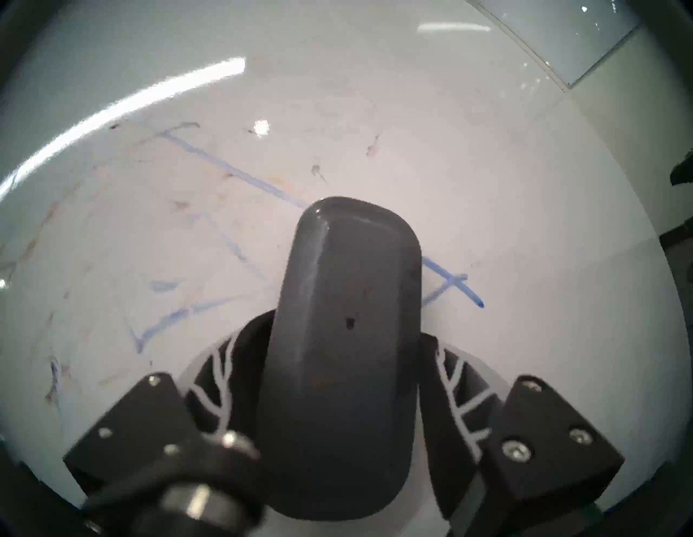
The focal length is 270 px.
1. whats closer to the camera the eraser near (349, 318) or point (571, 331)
eraser near (349, 318)
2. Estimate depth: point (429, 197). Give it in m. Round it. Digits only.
0.16
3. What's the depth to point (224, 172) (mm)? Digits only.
126
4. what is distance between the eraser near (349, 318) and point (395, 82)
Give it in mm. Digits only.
195
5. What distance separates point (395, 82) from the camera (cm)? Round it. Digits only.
19
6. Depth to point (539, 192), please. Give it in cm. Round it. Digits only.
21
